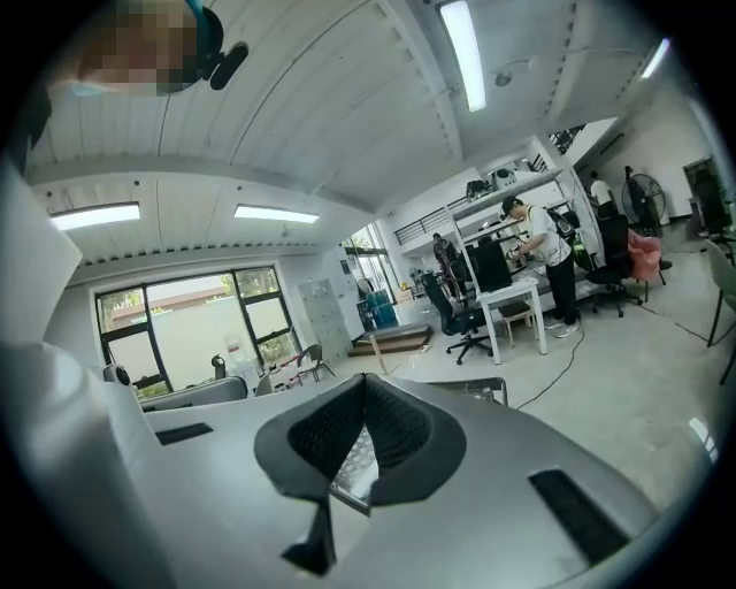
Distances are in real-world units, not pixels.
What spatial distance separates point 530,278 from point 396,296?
17.283ft

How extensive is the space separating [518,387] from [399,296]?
5496mm

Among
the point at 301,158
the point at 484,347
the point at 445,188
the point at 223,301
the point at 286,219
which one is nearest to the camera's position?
the point at 301,158

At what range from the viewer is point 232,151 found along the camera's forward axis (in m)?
1.116

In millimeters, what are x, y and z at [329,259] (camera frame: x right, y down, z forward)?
(-1103, -885, 4781)

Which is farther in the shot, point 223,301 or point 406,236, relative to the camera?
point 406,236

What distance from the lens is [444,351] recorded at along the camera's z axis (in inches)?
92.99

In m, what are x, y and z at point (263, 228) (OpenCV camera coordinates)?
(-1.821, -1.088, 2.664)

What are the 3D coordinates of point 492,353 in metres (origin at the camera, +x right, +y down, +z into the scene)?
(1.441, 0.732, 1.705)

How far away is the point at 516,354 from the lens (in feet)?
4.895

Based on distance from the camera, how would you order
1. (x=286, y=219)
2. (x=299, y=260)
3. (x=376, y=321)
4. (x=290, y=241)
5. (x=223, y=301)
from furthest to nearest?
(x=376, y=321)
(x=299, y=260)
(x=290, y=241)
(x=223, y=301)
(x=286, y=219)

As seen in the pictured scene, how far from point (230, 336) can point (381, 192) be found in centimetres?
352.3

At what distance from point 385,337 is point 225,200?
3586mm

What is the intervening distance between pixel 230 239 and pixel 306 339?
237.8 cm

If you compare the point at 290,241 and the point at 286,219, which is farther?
the point at 290,241

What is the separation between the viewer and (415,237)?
6633 millimetres

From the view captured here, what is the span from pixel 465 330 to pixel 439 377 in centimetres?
63.1

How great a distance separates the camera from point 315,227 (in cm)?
340.2

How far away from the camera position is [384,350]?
320.5cm

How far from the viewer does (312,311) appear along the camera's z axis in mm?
3359

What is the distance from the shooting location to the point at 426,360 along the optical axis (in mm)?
2323

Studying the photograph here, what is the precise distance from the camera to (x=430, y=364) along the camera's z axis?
2182mm

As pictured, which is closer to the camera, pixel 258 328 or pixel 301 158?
pixel 301 158
